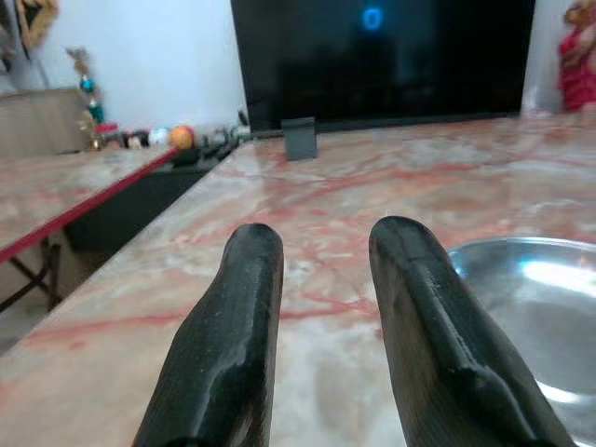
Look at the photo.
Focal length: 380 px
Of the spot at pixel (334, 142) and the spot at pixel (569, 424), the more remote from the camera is the spot at pixel (334, 142).
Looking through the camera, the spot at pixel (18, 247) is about 22.5 in away.
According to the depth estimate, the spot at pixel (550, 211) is 17.2 in from the camera.
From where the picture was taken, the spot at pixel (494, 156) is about 25.3 in away.
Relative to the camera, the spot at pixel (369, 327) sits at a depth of 11.8 in.
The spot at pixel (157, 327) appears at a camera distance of 13.2 in.
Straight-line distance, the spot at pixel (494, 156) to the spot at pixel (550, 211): 9.1 in.
